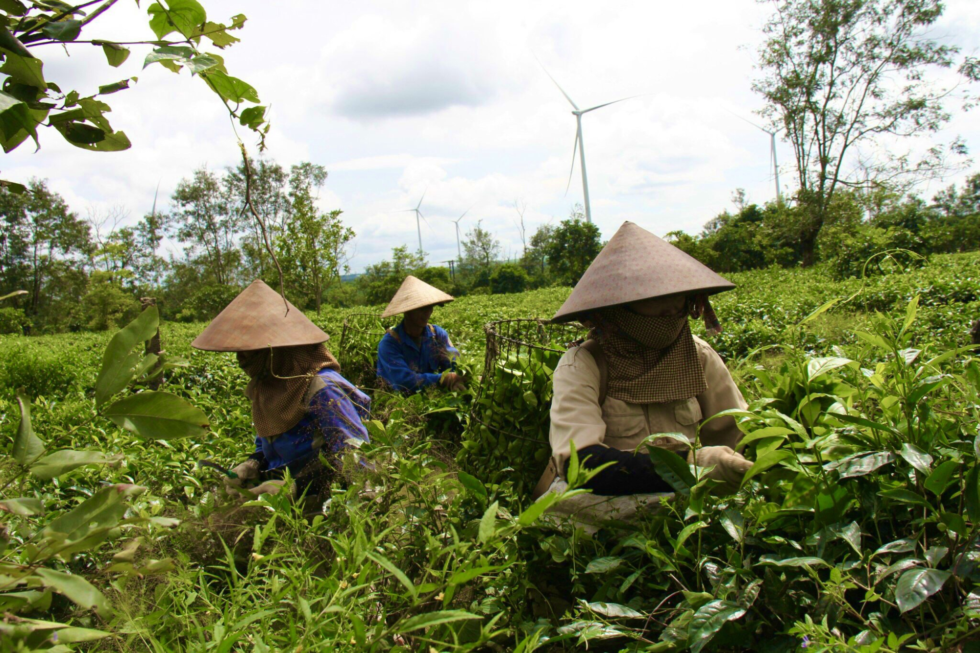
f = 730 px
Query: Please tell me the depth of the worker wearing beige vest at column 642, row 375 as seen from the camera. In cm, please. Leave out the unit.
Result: 186.7
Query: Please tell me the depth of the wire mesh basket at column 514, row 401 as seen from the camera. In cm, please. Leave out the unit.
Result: 208.8
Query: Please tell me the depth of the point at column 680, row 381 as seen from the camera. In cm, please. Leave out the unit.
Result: 186.1
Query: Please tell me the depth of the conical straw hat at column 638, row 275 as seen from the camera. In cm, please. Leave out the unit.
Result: 180.5
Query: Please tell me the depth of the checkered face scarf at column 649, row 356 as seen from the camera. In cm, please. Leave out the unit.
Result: 188.3
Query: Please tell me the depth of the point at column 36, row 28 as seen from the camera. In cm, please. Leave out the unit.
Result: 87.5
